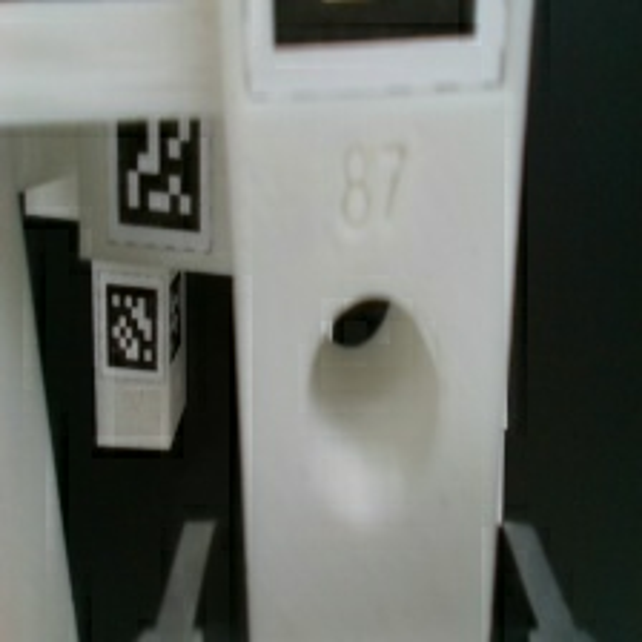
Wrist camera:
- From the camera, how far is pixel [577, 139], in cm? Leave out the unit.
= 21
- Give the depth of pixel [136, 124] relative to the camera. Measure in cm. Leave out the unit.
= 11
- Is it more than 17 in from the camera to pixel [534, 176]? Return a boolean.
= False
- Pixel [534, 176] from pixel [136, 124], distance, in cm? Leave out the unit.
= 18
